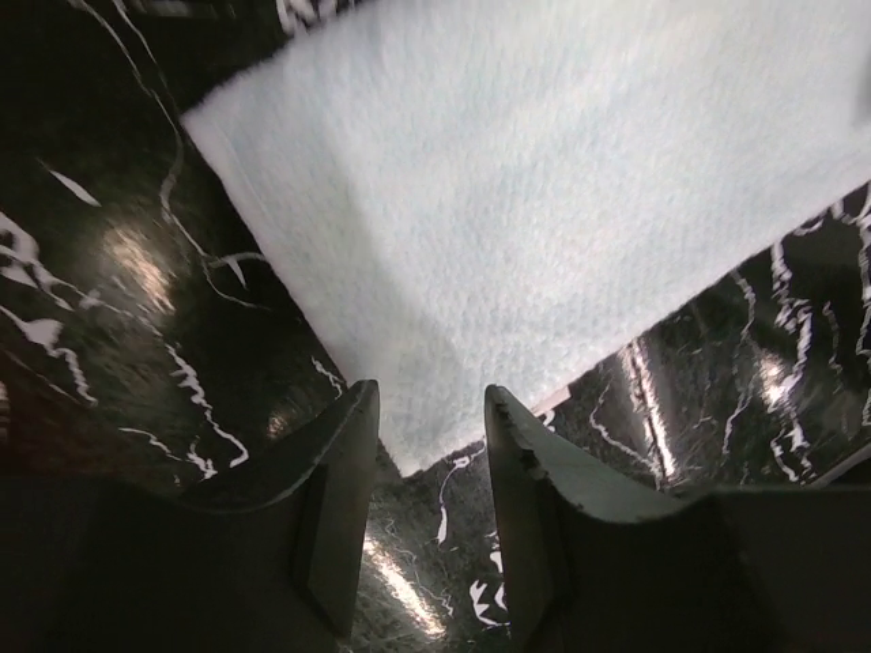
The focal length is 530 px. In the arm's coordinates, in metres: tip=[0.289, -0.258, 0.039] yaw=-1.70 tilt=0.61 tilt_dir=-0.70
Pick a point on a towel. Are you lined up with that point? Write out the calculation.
Towel: pixel (485, 189)
Spot straight below the gripper: (416, 381)
Error right in the picture ≈ 0.022 m
Error up in the picture ≈ 0.054 m
Picture right, in the arm's axes = (cos(yaw), sin(yaw)) = (cos(-1.70), sin(-1.70)) = (-0.129, -0.992)
Picture up, in the arm's axes = (-sin(yaw), cos(yaw)) = (0.992, -0.129)
Move = error right · picture right + error up · picture up = 0.022 · (-0.129, -0.992) + 0.054 · (0.992, -0.129) = (0.051, -0.029) m
New position = tip + move = (0.289, -0.258) + (0.051, -0.029) = (0.340, -0.287) m
Length of the move = √(0.051² + (-0.029)²) = 0.059 m
Lined up (within 0.02 m)? 0.059 ≥ 0.02, so no
